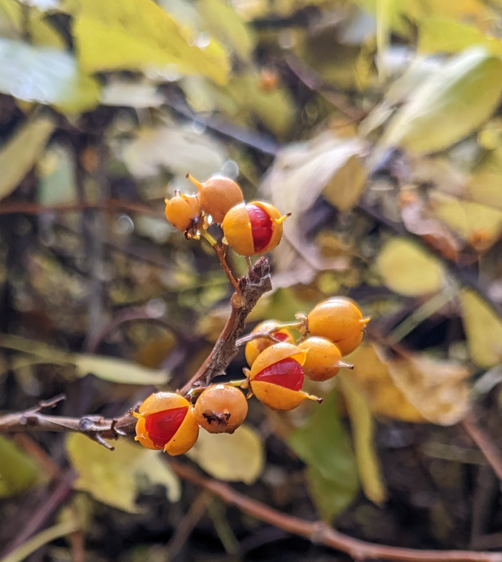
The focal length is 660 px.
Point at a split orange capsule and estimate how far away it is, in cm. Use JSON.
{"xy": [279, 377], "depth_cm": 7.9}
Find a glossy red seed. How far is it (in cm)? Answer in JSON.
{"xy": [259, 226], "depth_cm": 8.1}
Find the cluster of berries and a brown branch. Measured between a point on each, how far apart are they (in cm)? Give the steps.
Cluster of berries: at (260, 380), depth ~ 8.0 cm
Brown branch: at (233, 326), depth ~ 7.9 cm
Difference across the image ~ 0.7 cm
Depth difference = 8.0 - 7.9 = 0.1 cm
Distance = sqrt(difference across the image**2 + depth difference**2) = sqrt(0.7**2 + 0.1**2) = 0.7 cm
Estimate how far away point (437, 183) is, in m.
0.181
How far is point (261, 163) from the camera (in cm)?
20.6
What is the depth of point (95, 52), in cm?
14.4
